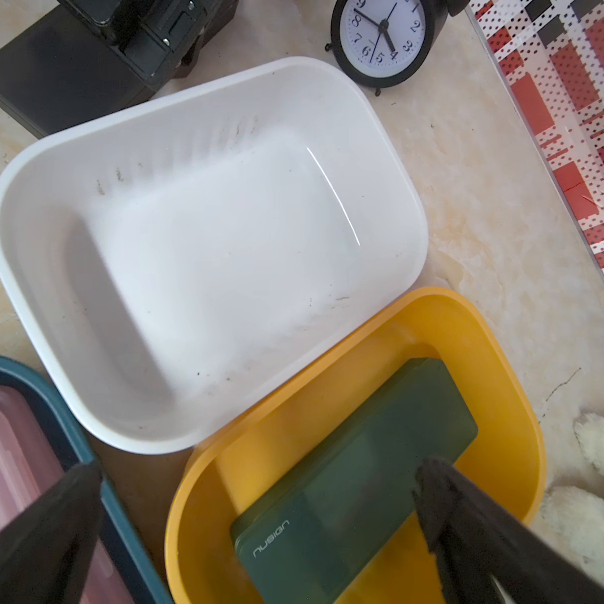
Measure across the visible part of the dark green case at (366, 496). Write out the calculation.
Actual size: about 7.7 cm
Endpoints: (319, 445), (397, 530)
Size in pixels = sqrt((397 - 319)^2 + (530 - 445)^2) = 115 px
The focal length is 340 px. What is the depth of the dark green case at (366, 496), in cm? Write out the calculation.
Distance = focal length * actual size / size in pixels = 340 * 7.7 / 115 = 22.8 cm
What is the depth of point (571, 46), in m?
0.38
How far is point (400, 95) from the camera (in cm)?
34.0
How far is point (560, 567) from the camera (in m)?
0.06
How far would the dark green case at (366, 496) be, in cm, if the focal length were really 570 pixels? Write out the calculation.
Distance = focal length * actual size / size in pixels = 570 * 7.7 / 115 = 38.2 cm
